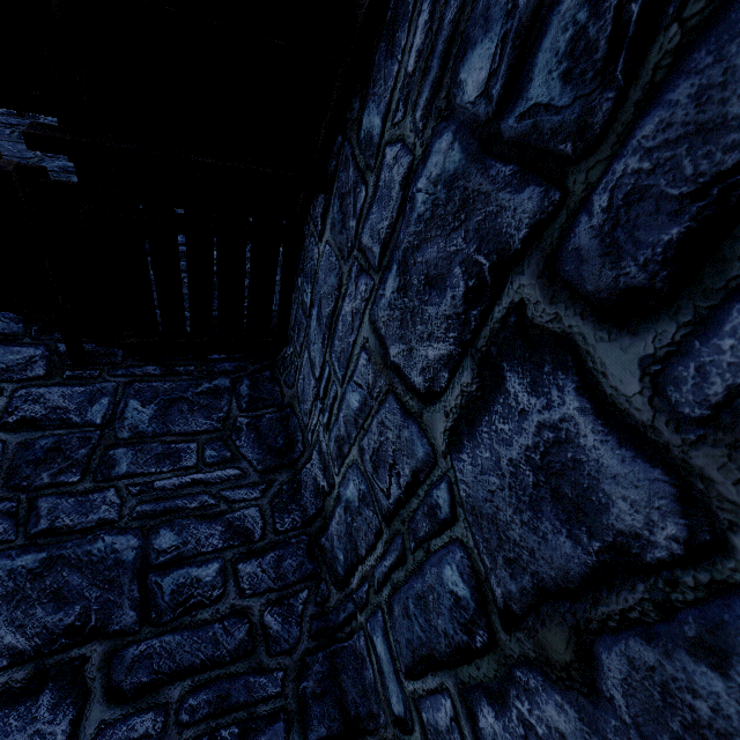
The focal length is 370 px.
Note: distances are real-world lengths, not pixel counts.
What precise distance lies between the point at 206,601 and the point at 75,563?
1.07 m

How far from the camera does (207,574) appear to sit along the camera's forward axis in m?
3.12

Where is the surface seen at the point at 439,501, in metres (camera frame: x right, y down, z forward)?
(0.30, 0.57, 1.61)

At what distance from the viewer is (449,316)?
1.49m

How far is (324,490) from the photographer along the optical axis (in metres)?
3.29

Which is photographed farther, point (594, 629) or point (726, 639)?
point (594, 629)

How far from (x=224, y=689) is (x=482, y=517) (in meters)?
2.63

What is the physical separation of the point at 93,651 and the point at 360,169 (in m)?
3.74

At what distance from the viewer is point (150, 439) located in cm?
378

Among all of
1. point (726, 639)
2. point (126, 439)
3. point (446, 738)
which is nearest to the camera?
point (726, 639)

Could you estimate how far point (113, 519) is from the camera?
321cm

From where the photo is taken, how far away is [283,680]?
2779 millimetres

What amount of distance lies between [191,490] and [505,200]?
3613 millimetres

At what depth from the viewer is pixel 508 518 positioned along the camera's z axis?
1236mm

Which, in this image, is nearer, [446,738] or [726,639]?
[726,639]

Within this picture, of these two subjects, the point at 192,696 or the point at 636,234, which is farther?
the point at 192,696

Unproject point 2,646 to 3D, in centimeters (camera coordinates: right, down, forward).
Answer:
(-249, 188, 251)

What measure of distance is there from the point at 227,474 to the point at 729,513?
12.4 feet

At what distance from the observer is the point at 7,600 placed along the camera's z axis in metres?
2.68

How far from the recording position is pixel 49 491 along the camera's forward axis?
3.22 meters

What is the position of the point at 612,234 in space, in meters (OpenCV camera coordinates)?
(0.58, -0.32, 0.88)

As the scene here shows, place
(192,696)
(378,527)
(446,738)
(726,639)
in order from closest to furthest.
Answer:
(726,639)
(446,738)
(378,527)
(192,696)

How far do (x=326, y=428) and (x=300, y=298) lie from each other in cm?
144
